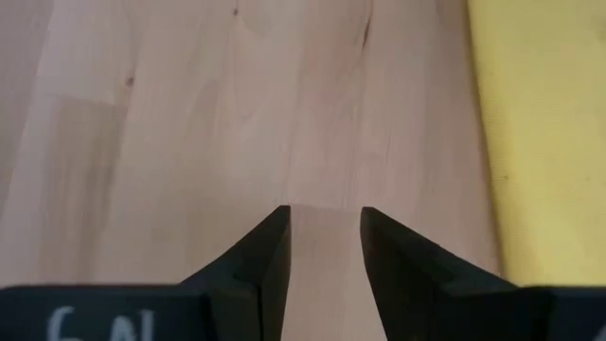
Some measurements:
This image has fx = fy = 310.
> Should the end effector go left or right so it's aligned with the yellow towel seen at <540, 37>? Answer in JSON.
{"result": "right"}
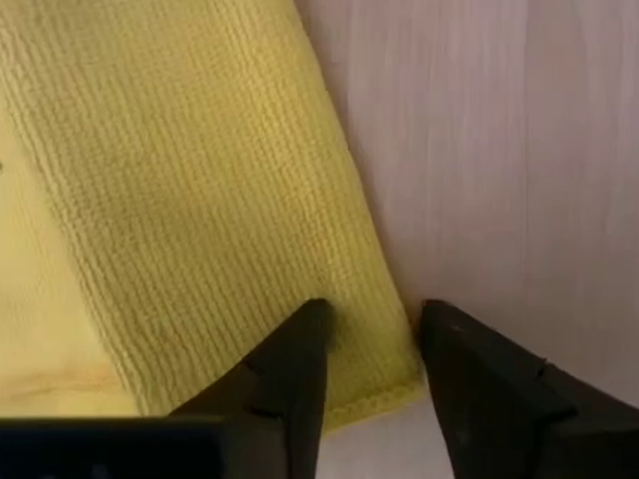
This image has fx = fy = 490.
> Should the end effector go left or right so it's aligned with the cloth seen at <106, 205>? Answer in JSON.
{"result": "left"}
